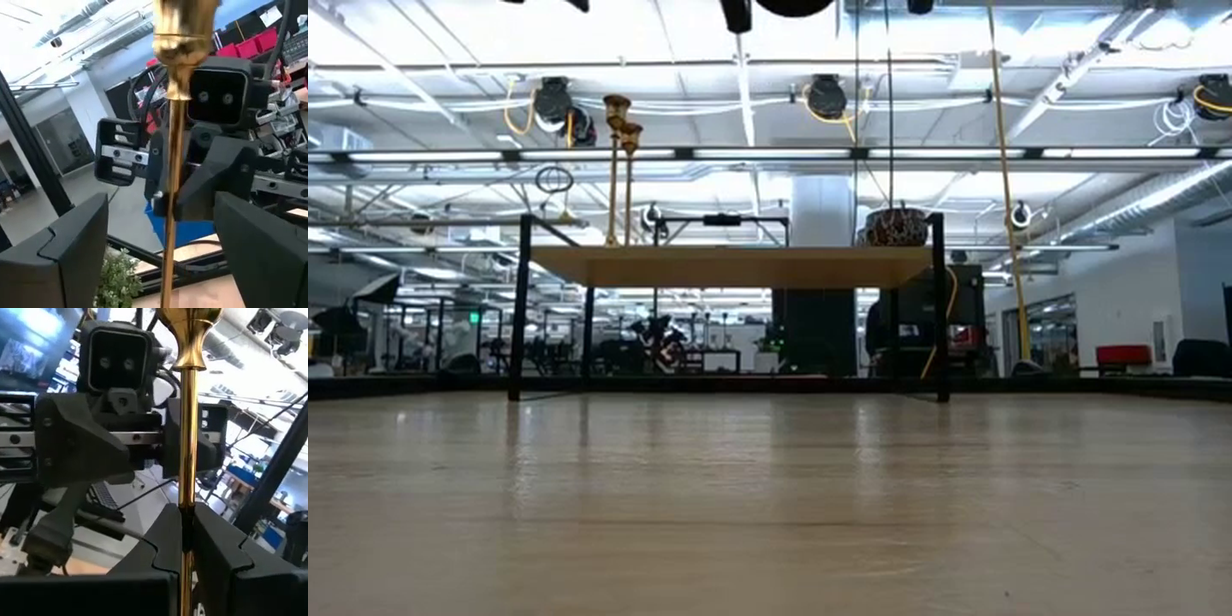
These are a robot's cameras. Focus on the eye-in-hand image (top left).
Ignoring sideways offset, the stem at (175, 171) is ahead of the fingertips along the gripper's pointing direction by 3 centimeters.
